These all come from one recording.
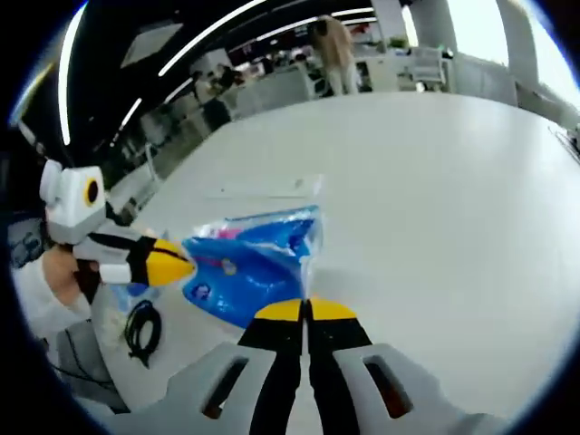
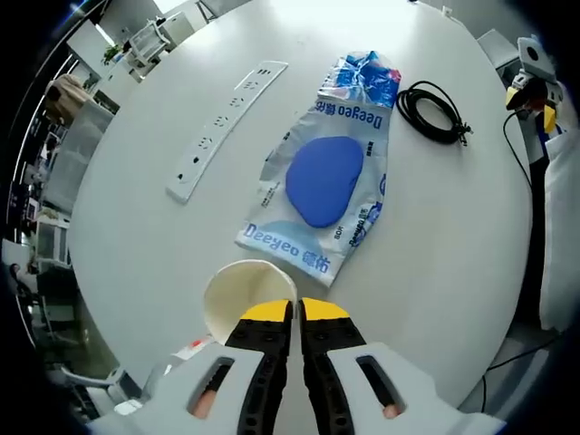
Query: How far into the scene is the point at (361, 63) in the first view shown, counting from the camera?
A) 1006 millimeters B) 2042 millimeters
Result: B
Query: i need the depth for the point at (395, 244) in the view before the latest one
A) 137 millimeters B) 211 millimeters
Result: B
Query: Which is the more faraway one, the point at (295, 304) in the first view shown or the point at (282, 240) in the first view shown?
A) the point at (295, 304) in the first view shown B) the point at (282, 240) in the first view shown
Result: B
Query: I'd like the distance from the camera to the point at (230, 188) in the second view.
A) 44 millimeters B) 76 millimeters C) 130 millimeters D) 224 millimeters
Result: D
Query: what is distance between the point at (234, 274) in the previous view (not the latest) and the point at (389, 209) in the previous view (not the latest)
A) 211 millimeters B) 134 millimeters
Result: A
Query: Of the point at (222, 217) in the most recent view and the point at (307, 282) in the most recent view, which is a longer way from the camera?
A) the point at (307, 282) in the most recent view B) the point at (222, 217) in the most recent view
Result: B
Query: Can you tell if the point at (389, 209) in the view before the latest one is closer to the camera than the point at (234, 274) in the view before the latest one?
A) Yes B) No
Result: B
